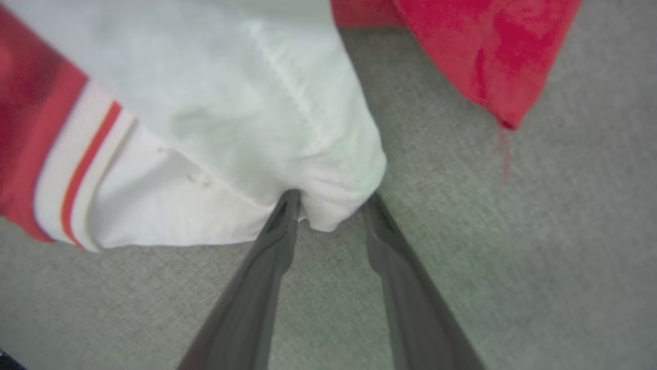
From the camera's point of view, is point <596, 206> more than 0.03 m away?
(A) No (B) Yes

(B) Yes

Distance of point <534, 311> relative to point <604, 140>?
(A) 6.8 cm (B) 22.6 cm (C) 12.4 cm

(A) 6.8 cm

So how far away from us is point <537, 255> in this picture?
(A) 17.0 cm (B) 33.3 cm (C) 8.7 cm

(C) 8.7 cm

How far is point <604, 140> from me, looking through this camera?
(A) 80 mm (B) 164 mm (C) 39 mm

(A) 80 mm

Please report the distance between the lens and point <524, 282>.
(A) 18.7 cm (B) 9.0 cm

(B) 9.0 cm

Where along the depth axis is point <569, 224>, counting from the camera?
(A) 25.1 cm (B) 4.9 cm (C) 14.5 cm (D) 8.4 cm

(D) 8.4 cm

